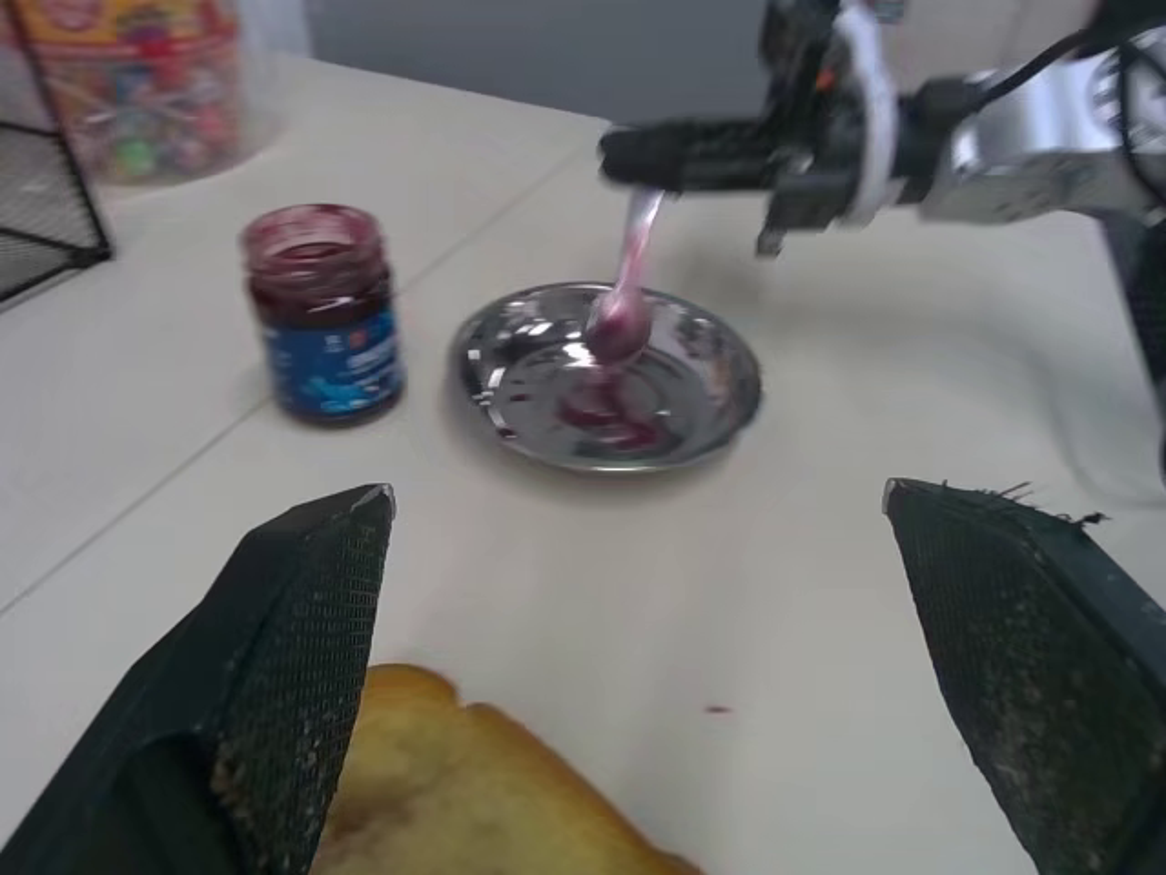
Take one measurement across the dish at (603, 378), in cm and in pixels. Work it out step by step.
True size ~ 13.5 cm
Edges: (456, 378), (760, 378)
Apparent size = 760 - 456 = 304 px
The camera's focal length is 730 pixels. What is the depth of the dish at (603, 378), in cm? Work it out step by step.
Depth = focal length * true size / apparent size = 730 * 13.5 / 304 = 32.4 cm
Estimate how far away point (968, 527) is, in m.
0.080
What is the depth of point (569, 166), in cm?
56.4
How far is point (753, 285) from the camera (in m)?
0.433
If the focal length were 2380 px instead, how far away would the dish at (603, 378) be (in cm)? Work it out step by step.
Depth = focal length * true size / apparent size = 2380 * 13.5 / 304 = 105.7 cm
